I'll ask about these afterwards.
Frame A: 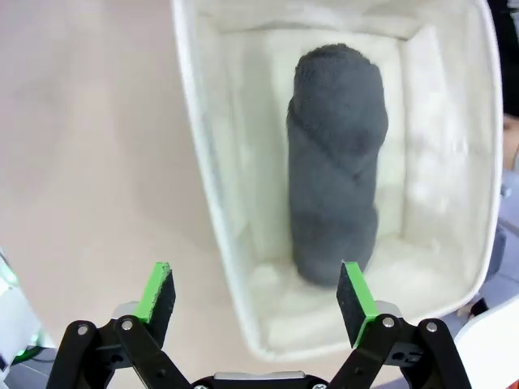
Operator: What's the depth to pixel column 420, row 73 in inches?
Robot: 9.4in
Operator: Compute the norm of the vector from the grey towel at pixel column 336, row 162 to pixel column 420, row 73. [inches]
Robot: 5.6in
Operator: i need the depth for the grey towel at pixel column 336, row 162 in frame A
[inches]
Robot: 8.2in
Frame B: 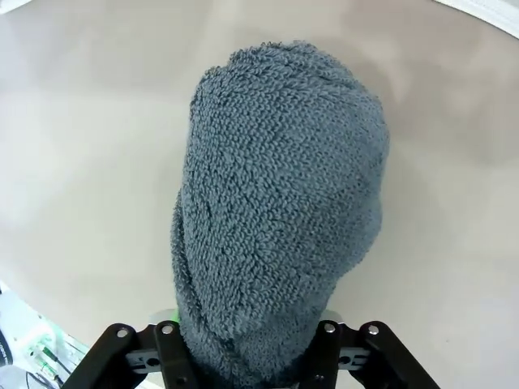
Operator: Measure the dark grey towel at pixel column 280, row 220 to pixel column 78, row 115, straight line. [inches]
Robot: 7.2in
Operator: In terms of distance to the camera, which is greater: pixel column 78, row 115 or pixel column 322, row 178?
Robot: pixel column 78, row 115
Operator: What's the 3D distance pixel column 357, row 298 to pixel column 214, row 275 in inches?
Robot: 4.2in
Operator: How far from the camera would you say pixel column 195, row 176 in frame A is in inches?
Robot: 11.0in
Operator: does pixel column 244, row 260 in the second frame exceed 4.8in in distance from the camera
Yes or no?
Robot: no
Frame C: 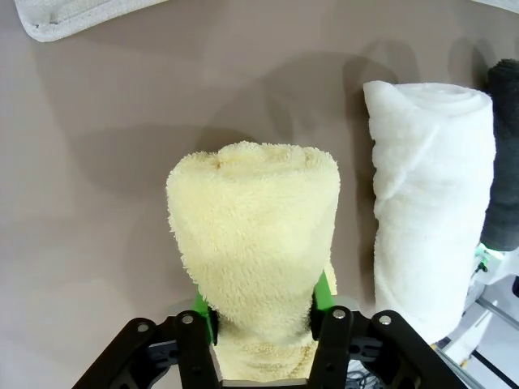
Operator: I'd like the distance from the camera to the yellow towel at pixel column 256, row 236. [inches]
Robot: 3.8in
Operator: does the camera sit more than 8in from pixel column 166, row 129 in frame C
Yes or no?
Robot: no
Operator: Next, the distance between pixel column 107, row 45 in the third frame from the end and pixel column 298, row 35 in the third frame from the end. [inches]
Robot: 7.2in
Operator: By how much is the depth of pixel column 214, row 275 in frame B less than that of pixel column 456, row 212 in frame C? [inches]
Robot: 2.7in
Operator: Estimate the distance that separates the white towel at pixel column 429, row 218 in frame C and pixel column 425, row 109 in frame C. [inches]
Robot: 2.6in
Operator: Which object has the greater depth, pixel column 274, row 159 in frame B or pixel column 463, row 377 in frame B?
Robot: pixel column 463, row 377 in frame B
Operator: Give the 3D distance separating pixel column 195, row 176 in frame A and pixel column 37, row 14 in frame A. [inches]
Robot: 10.2in
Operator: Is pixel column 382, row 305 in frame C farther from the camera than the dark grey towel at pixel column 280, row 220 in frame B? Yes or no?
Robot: yes
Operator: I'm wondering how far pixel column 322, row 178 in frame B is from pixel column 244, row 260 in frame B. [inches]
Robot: 1.2in
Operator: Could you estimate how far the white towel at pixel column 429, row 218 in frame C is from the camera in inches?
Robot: 6.1in
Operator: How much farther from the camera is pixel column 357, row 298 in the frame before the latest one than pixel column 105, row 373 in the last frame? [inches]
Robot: 3.4in
